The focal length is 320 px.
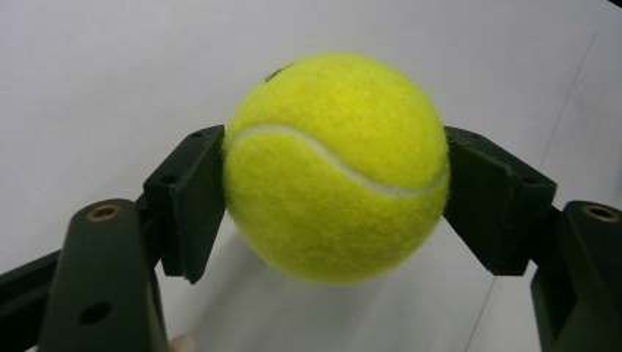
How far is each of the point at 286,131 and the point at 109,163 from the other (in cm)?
10.6

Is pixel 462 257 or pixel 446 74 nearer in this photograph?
pixel 462 257

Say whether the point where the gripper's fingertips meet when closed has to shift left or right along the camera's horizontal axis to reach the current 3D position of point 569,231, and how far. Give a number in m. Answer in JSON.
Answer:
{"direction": "right", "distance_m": 0.050}

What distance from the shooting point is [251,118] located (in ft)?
0.287

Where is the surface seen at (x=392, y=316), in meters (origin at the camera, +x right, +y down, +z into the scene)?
(0.036, 0.062, 0.141)

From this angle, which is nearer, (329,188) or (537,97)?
(329,188)

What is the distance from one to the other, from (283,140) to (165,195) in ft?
0.101

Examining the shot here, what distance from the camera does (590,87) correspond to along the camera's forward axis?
0.239 m

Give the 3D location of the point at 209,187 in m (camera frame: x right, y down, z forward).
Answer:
(-0.029, 0.003, 0.091)

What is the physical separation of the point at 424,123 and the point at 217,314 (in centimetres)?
10.6

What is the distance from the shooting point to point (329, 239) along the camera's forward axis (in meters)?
0.084

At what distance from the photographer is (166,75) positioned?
0.168 m

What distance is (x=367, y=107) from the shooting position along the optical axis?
79 mm

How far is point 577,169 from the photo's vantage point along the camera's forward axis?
20.2 centimetres

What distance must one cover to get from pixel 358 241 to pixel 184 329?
0.085 m

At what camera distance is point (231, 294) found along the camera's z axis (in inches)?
5.18

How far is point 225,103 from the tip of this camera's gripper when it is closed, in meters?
0.086

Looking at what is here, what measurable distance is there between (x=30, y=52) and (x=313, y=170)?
0.568ft

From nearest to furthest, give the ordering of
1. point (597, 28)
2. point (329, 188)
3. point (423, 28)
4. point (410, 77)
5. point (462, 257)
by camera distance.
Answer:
point (329, 188), point (462, 257), point (410, 77), point (423, 28), point (597, 28)

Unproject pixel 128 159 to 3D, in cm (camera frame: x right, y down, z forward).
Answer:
(-8.4, -0.8, 14.6)

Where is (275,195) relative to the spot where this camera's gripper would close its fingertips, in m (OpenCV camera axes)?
(-0.014, 0.010, -0.023)

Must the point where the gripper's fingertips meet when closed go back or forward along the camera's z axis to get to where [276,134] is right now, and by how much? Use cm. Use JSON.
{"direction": "back", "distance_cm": 2.7}

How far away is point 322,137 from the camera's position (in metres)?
0.077

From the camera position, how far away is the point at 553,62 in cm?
24.3

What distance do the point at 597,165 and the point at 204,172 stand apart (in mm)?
248

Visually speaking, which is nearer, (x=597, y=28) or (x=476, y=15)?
(x=476, y=15)

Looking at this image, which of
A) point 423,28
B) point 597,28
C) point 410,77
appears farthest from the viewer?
point 597,28
